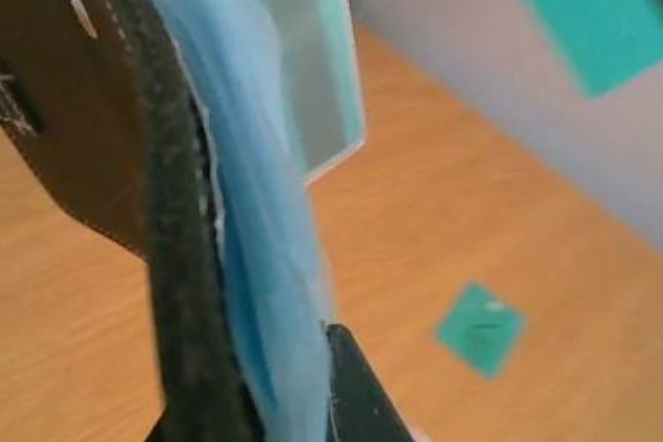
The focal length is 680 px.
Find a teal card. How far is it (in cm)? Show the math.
Location: (480, 328)
Endpoints: (453, 309), (510, 350)
Apparent size = √((510 - 453)² + (350 - 309)²) = 70 px
Physical size ≈ 5.3 cm
Distance = focal length × physical size / apparent size = 680 × 5.3 / 70 = 51.5 cm
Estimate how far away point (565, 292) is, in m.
0.604
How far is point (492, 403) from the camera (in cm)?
48.4
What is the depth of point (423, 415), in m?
0.459
